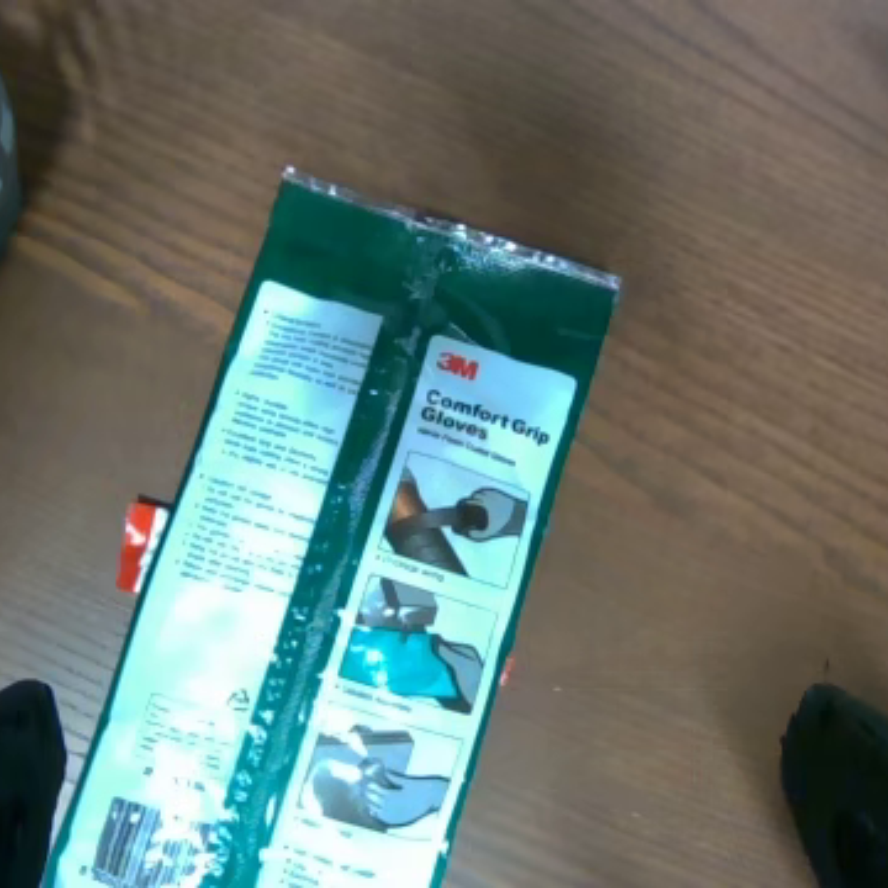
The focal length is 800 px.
In this wrist-cam shot, is the glove packet at 361,568 right of the fingers?
a: No b: Yes
a
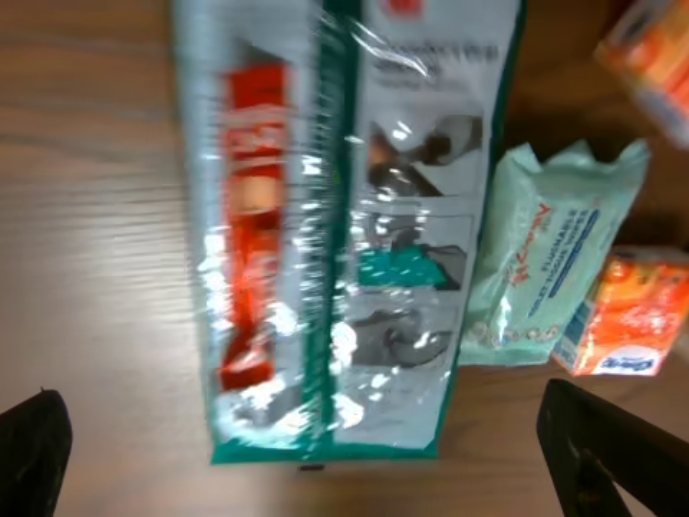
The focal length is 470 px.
In this wrist-cam shot, is the pale green wipes pack right of the fingers?
a: Yes b: No
a
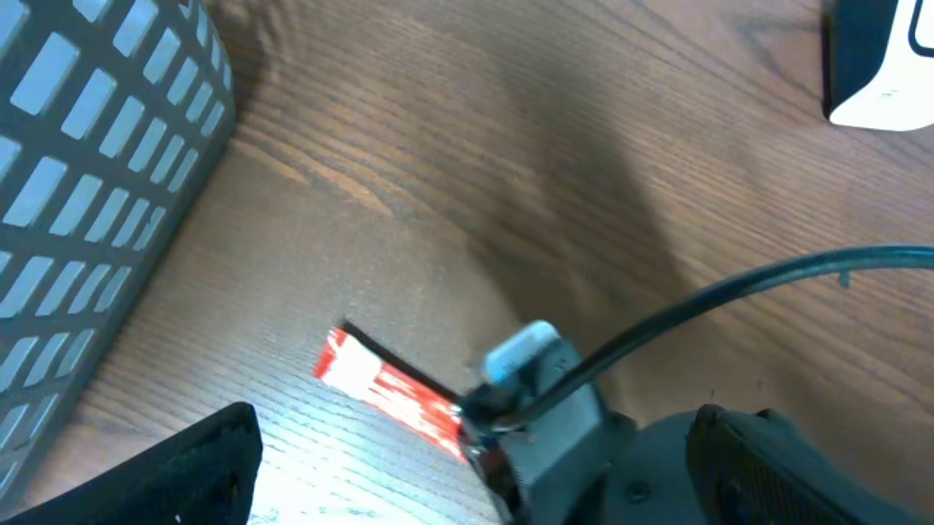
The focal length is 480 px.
In this wrist-cam shot, is the packet right of the fingers?
a: No b: Yes
a
